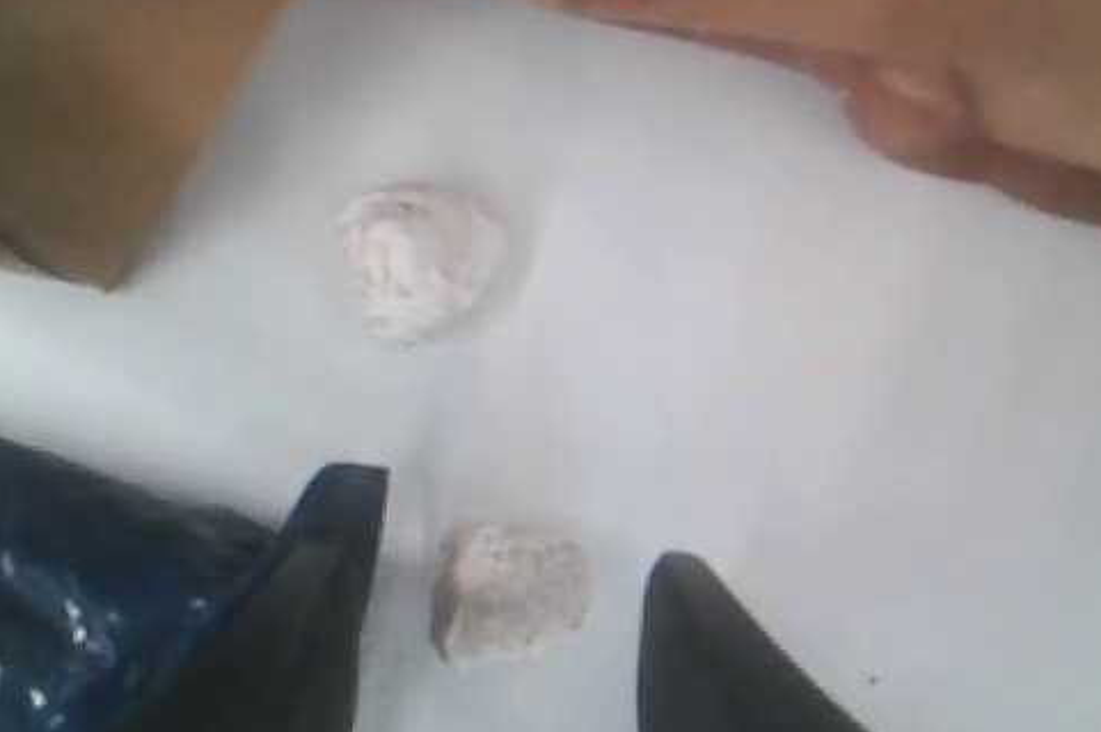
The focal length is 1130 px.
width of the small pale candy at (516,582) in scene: 19 mm.
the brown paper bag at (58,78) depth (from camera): 112 mm.
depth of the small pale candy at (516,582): 141 mm.
